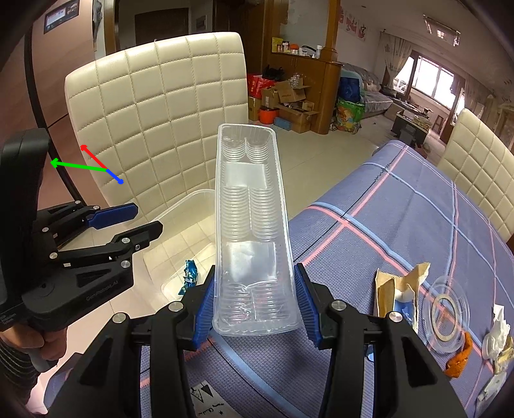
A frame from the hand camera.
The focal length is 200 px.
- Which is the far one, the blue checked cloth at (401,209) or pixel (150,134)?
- Pixel (150,134)
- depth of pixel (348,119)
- Roughly 203.0cm
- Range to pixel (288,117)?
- Roughly 196.4cm
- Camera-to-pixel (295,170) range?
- Roughly 154.5cm
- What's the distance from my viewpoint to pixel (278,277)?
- Roughly 12.1cm
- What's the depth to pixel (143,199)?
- Roughly 40.0cm
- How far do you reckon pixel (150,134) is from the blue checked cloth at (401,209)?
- Roughly 45.2cm
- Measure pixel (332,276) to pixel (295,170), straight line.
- Roughly 148.0cm
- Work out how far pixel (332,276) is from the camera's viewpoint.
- Roughly 15.5cm
